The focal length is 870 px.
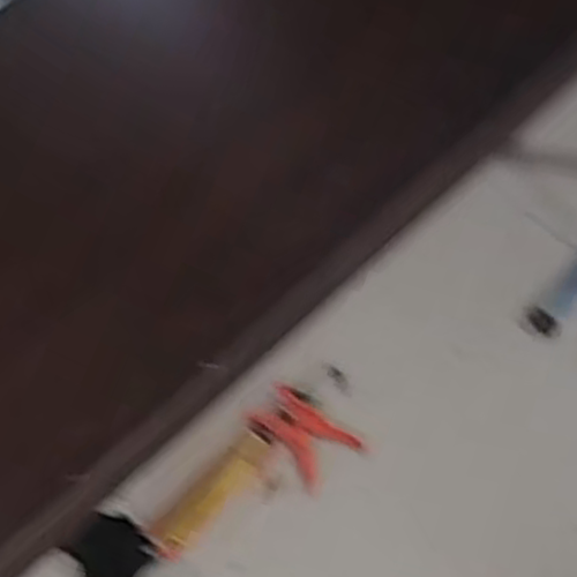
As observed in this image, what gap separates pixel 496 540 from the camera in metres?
1.25

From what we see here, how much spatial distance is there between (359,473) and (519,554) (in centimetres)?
26.7

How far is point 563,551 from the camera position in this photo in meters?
1.24

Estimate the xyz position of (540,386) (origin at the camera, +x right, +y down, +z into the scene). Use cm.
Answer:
(41.2, 15.9, 139.2)

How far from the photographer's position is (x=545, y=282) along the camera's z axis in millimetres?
1461

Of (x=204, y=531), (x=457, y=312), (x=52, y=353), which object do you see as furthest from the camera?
(x=457, y=312)

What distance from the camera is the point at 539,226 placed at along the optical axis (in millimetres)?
1448

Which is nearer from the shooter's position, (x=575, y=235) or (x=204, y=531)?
(x=204, y=531)

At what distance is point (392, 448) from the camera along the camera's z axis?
132.5 centimetres

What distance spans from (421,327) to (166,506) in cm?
49.2

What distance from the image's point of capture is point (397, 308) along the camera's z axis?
1396 millimetres

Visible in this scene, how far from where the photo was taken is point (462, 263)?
4.600 ft

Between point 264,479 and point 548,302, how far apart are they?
0.58 m

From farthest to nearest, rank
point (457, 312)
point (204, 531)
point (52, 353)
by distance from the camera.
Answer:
point (457, 312) > point (204, 531) > point (52, 353)

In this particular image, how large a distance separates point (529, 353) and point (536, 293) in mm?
108

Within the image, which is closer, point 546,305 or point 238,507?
point 238,507

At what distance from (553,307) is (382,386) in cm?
34.5

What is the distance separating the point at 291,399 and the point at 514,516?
38.2 cm

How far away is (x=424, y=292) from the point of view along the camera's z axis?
138.8cm

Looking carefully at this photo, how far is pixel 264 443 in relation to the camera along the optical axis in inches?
51.70

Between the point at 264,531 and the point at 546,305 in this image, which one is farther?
the point at 546,305

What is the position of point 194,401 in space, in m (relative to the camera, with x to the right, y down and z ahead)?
(-0.052, 0.062, 0.475)

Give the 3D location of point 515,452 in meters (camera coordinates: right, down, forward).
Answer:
(0.337, 0.244, 1.259)
